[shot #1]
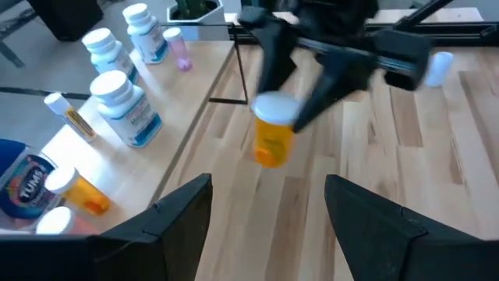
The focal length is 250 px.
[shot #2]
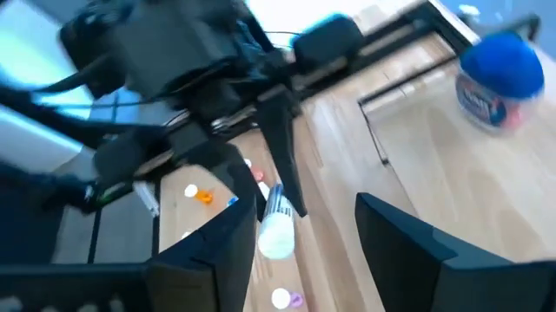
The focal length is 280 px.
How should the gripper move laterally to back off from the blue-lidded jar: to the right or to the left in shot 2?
left

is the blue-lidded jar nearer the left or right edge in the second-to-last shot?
left

